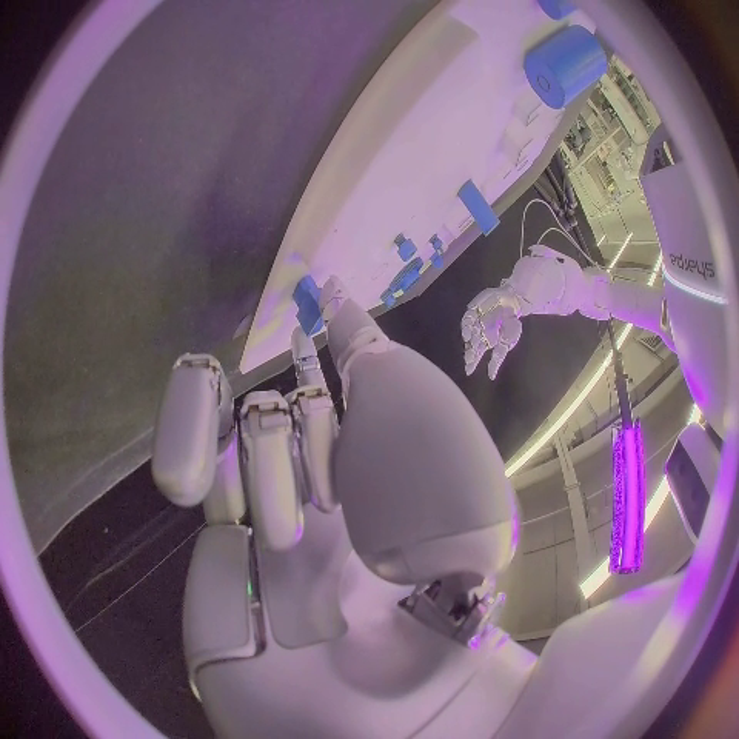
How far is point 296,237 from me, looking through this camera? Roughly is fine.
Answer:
9 centimetres
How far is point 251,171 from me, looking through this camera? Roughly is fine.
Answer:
5 centimetres
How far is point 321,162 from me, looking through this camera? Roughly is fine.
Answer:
7 centimetres
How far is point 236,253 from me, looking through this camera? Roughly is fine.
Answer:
7 centimetres
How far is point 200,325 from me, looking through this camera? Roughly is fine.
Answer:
9 centimetres
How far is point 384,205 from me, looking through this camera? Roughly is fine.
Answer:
9 centimetres
